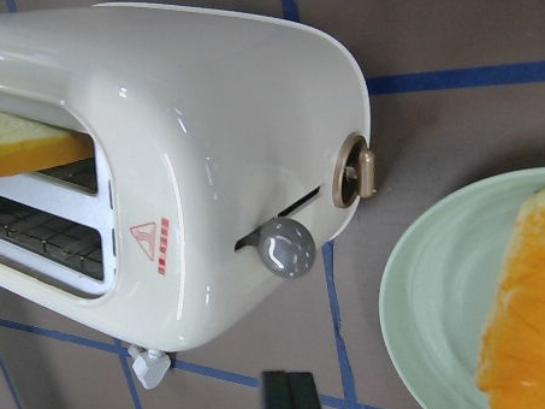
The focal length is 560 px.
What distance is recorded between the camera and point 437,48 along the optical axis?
297 millimetres

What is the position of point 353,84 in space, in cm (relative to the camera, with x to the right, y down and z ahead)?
(4.3, -6.4, 30.1)

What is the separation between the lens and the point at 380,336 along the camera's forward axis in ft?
1.272

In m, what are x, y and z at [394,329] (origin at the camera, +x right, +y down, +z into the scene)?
(0.076, 0.078, 0.353)

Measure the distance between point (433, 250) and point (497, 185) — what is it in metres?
0.061

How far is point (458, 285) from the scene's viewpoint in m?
0.341

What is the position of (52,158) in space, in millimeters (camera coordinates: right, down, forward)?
(-89, -19, 222)

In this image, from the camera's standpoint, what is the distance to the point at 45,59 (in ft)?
0.710

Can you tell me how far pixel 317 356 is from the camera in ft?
1.391

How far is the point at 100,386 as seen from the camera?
0.598 m

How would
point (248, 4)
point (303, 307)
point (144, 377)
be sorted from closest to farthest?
point (248, 4)
point (303, 307)
point (144, 377)

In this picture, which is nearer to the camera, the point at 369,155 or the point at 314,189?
the point at 314,189

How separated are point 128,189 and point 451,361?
0.823ft

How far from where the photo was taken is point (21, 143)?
210 millimetres

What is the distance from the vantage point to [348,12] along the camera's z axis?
0.312m

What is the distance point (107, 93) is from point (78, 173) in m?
0.061

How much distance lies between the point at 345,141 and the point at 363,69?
6.0 cm

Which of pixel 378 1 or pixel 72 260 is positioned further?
pixel 378 1

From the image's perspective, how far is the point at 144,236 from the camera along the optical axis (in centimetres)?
21.3

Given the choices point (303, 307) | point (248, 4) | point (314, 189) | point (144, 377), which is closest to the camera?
point (314, 189)

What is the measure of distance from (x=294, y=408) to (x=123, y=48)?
15.3 centimetres

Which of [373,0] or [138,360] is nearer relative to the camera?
[373,0]

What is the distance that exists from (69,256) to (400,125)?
0.193 m
